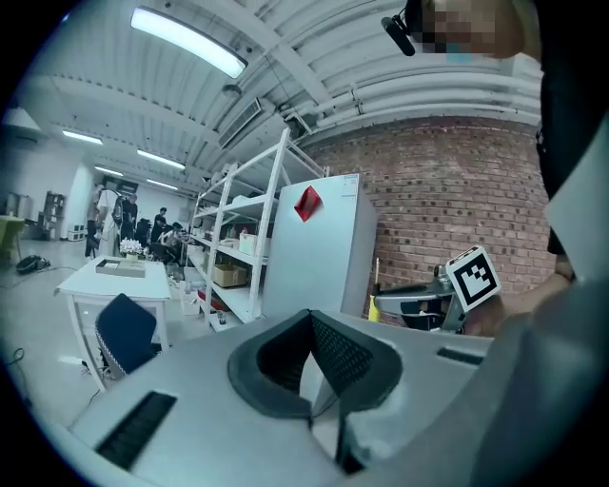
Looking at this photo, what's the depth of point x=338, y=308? Estimated at 57.0 cm.
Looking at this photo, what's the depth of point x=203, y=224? Estimated at 298.6 cm.
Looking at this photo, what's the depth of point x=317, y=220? Estimated at 69.6 cm.
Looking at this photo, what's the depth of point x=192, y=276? Estimated at 193.6 cm.
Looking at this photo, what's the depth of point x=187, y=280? Estimated at 184.2 cm.
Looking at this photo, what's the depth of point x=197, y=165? Estimated at 304.8 cm.
